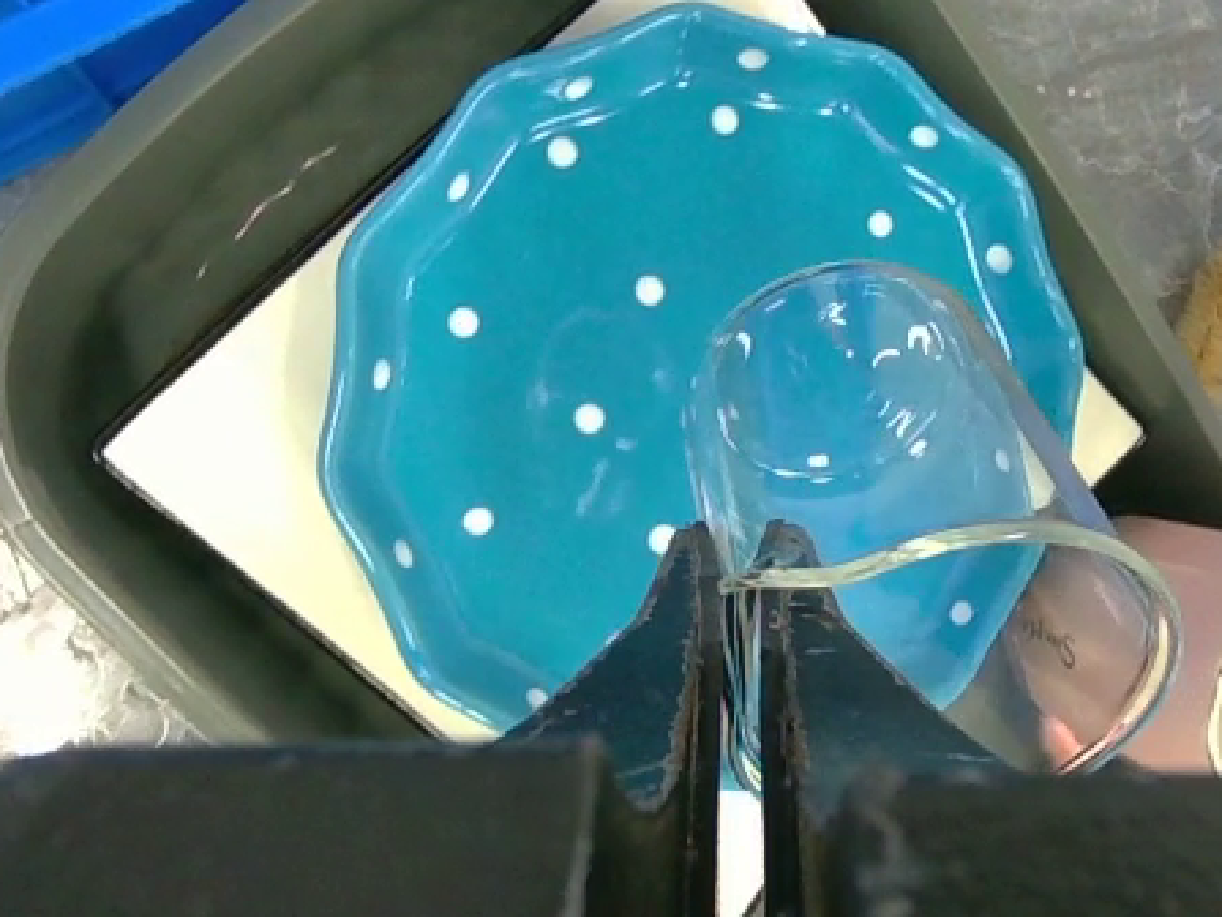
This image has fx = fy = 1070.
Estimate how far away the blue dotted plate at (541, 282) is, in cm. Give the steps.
True span ≈ 18.6 cm
Edge pixels: (325, 488), (992, 146)
Span in pixels = √((992 - 325)² + (488 - 146)²) = 750 px
Depth = focal length · true span / span in pixels = 1070 · 18.6 / 750 = 26.5 cm
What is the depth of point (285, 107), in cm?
25.8
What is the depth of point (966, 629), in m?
0.30
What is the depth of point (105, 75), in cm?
22.3
